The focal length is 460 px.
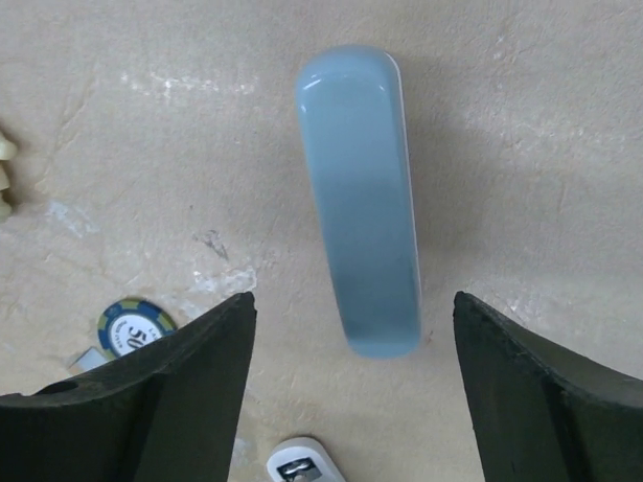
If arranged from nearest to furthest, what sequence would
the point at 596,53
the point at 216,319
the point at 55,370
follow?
1. the point at 216,319
2. the point at 596,53
3. the point at 55,370

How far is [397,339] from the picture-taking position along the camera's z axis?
0.508 feet

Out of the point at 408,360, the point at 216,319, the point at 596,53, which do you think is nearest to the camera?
the point at 216,319

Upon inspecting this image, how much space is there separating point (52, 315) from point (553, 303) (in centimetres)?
22.9

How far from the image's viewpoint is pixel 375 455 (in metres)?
0.22

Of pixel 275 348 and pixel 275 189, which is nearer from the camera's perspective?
pixel 275 189

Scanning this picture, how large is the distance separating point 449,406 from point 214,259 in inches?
4.91

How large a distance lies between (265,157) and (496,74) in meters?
0.09

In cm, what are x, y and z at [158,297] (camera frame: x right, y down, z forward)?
(-7.4, 2.6, 21.2)

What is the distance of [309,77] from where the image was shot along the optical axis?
0.397 ft

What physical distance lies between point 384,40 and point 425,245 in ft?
0.26

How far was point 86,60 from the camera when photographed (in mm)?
184

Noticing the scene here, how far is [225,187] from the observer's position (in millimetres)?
190

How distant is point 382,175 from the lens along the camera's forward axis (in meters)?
0.13

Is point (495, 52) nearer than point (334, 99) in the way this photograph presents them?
No

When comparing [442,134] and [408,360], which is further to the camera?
[408,360]

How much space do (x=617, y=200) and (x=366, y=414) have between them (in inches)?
5.61

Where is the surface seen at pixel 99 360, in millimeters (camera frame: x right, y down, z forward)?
(-108, 58, 229)

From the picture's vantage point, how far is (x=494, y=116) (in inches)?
6.41

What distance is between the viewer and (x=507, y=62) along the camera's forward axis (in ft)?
0.51

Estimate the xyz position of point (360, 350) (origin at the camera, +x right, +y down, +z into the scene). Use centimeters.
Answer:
(1.4, 3.9, 15.9)

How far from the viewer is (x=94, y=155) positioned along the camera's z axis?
196mm

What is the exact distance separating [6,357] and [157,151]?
14.1 centimetres
